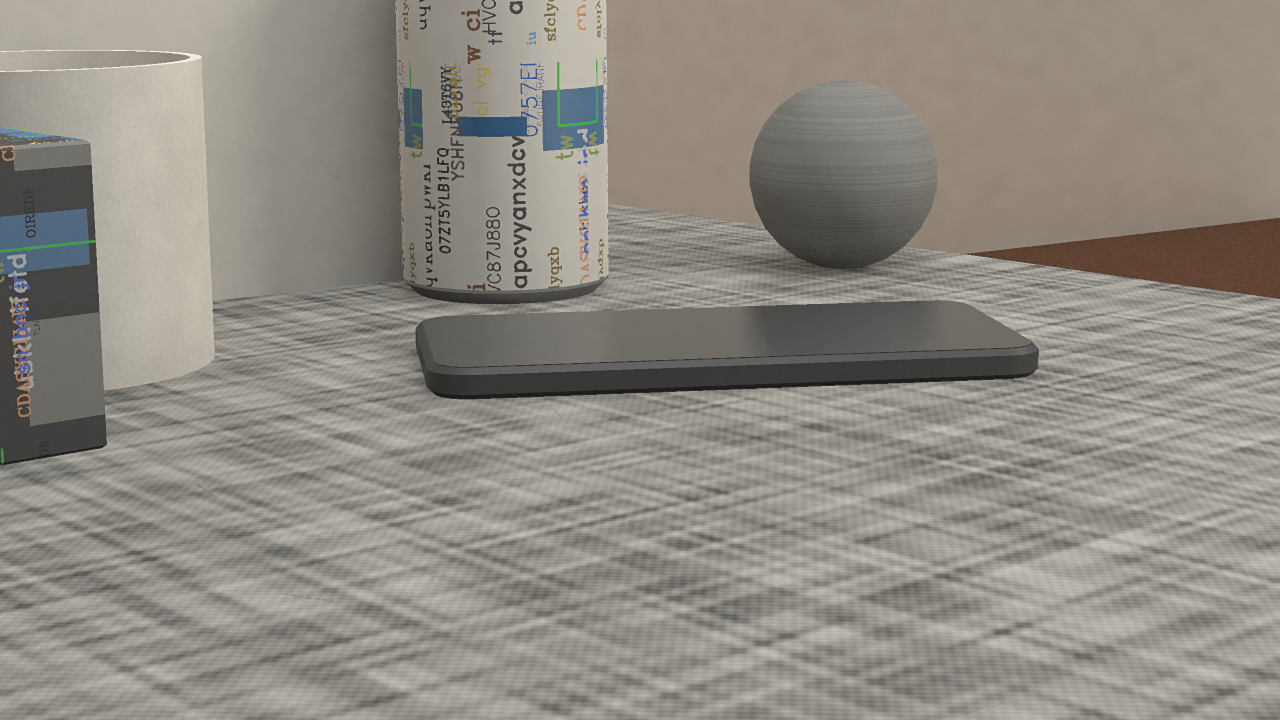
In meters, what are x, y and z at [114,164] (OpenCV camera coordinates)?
(-0.132, -0.049, 0.565)

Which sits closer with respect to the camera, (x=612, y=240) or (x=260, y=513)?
(x=260, y=513)

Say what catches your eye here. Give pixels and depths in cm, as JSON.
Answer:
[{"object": "ball", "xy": [843, 174], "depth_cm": 72.3}]

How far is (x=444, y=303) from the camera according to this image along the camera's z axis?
697mm

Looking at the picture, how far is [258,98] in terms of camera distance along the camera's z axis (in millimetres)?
703

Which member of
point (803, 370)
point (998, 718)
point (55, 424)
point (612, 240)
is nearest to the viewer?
point (998, 718)

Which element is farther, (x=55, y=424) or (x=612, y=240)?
(x=612, y=240)

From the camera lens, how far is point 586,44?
2.261 ft

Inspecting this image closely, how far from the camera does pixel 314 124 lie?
2.347 feet

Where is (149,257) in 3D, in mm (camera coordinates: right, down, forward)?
(-126, -26, 576)

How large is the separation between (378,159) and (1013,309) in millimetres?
211

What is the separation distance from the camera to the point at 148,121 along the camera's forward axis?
0.57m

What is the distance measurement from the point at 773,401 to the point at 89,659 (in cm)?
22.9

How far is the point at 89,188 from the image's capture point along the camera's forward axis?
19.62 inches

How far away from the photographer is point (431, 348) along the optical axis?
582 mm

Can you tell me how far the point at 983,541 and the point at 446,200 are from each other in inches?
11.77

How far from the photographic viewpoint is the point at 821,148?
725 millimetres

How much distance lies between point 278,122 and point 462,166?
66 mm
